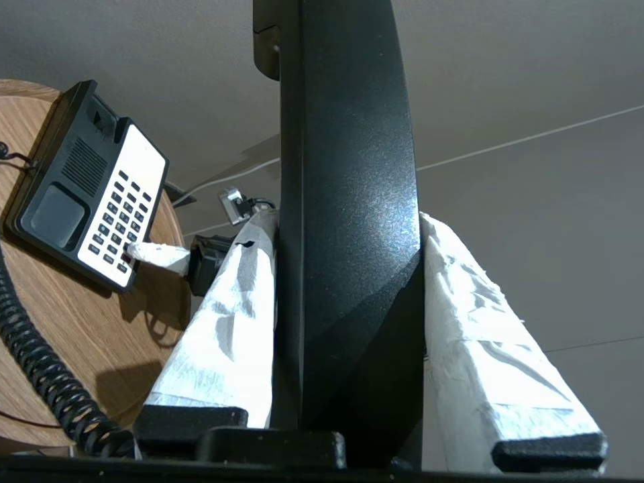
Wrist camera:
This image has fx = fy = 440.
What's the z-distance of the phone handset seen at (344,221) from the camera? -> The phone handset seen at (344,221) sits about 3.9 in away.
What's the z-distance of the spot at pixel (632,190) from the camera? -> The spot at pixel (632,190) sits about 36.0 in away.
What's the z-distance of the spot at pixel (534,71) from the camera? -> The spot at pixel (534,71) sits about 31.8 in away.
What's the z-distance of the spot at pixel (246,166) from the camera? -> The spot at pixel (246,166) sits about 39.1 in away.
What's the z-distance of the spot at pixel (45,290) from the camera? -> The spot at pixel (45,290) sits about 17.2 in away.
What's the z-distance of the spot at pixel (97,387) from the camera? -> The spot at pixel (97,387) sits about 18.4 in away.
